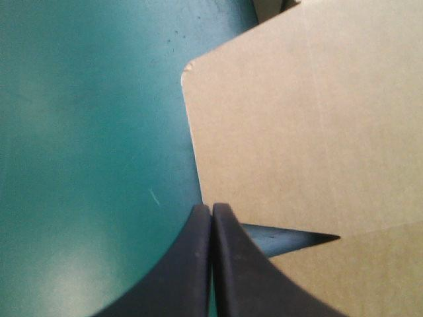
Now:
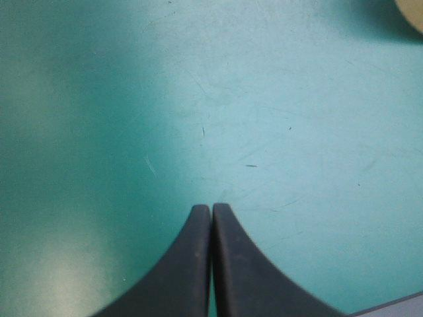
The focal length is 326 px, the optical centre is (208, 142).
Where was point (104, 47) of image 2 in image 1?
[109, 85]
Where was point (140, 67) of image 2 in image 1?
[143, 103]
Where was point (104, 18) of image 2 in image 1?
[108, 57]
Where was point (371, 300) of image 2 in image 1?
out of view
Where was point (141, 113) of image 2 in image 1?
[144, 147]
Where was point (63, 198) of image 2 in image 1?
[74, 229]
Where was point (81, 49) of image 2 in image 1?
[88, 88]
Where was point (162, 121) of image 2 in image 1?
[164, 155]
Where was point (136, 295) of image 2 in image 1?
on the gripper
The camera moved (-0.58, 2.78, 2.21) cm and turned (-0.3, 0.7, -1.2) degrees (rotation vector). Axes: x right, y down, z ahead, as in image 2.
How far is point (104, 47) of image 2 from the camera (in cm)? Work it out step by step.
In image 1: (109, 85)
Lens distortion: small
Corrected for the turn = (109, 85) rotated by (0.3, -0.7, 1.2) degrees = (106, 81)
Shift in y = 81 - 47 = 34 px
Pixels from centre = 81 - 142 = -61 px
Depth = (focal length * move down - pixels from centre * move ahead) / shift = (326 * 2.78 - (-61) * 2.21) / 34 = (906.28 - (-134.81)) / 34 = 1041.09 / 34 = 30.6 cm
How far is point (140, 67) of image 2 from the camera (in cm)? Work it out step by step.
In image 1: (143, 103)
Lens distortion: small
Corrected for the turn = (143, 103) rotated by (0.3, -0.7, 1.2) degrees = (140, 100)
Shift in y = 100 - 67 = 33 px
Pixels from centre = 100 - 142 = -42 px
Depth = (focal length * move down - pixels from centre * move ahead) / shift = (326 * 2.78 - (-42) * 2.21) / 33 = (906.28 - (-92.82)) / 33 = 999.1 / 33 = 30.3 cm
